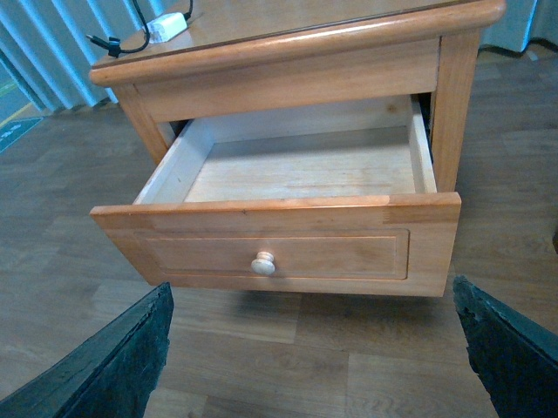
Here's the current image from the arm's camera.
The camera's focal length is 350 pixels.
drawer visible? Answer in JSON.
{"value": true}
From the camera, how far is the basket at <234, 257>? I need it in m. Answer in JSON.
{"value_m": null}
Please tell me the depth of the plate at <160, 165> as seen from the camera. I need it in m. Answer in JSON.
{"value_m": null}
